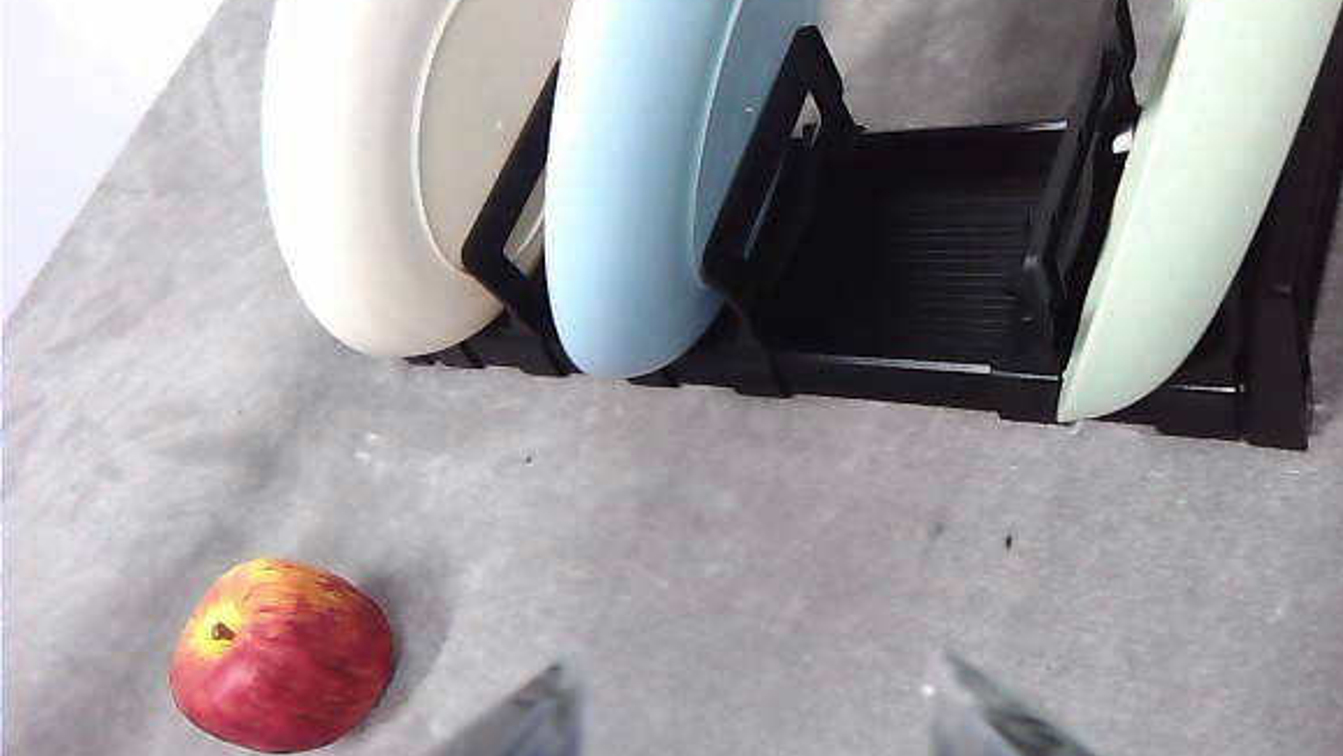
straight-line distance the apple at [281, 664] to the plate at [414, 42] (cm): 23
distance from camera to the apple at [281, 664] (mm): 379
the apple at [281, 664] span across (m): 0.07
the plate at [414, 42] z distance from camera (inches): 14
